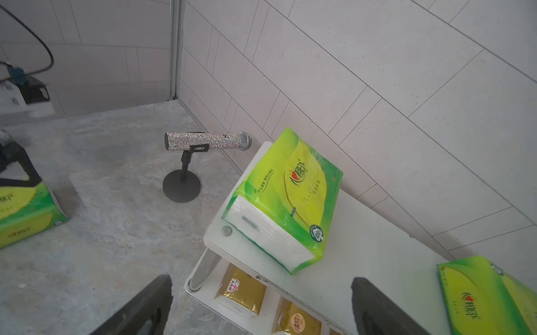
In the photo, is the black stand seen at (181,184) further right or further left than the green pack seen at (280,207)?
left

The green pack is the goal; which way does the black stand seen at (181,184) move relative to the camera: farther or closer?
closer

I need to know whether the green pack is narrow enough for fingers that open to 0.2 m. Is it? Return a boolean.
true

